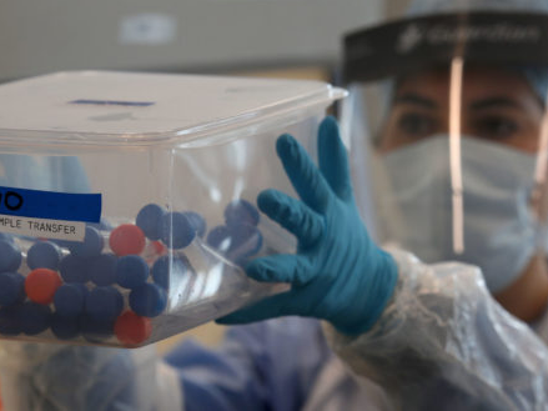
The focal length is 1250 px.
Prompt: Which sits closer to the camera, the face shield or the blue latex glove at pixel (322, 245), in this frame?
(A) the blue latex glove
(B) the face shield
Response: (A) the blue latex glove

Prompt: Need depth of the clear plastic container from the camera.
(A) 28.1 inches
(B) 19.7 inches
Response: (A) 28.1 inches

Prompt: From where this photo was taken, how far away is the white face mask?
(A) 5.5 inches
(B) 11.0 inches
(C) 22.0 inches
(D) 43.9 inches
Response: (D) 43.9 inches

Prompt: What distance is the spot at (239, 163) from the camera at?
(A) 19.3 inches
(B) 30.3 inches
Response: (B) 30.3 inches

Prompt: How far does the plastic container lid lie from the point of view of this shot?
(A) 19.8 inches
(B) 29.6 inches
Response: (B) 29.6 inches

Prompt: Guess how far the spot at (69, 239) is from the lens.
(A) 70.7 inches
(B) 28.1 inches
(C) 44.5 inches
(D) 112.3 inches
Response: (B) 28.1 inches

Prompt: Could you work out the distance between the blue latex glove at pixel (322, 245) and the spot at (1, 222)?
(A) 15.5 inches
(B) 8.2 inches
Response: (B) 8.2 inches

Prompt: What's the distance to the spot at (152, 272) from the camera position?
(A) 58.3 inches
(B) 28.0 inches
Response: (B) 28.0 inches

